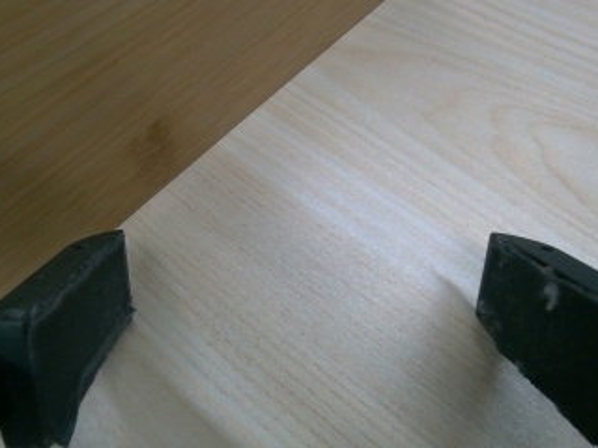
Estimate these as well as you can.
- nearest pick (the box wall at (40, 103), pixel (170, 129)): the box wall at (40, 103)
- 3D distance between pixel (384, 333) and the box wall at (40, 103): 87 millimetres
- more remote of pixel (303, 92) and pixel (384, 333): pixel (303, 92)
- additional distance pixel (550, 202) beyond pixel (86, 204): 28 millimetres
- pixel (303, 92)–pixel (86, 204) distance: 78 millimetres
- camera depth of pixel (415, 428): 90 millimetres
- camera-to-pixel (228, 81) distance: 111 millimetres
